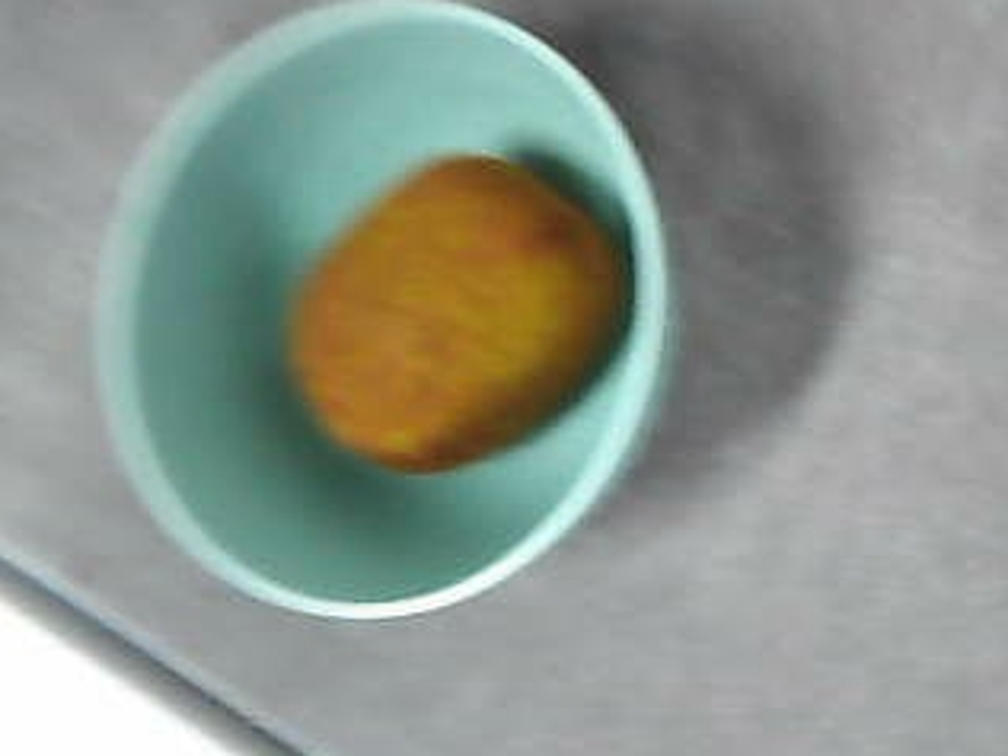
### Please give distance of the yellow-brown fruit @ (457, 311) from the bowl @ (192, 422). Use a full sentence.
From the yellow-brown fruit @ (457, 311) to the bowl @ (192, 422) it is 6.6 centimeters.

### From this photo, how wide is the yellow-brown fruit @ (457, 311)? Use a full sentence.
The span of the yellow-brown fruit @ (457, 311) from edge to edge is 6.9 centimeters.

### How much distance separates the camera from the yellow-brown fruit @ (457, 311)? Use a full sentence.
From the lens, the yellow-brown fruit @ (457, 311) is about 28.1 centimeters away.

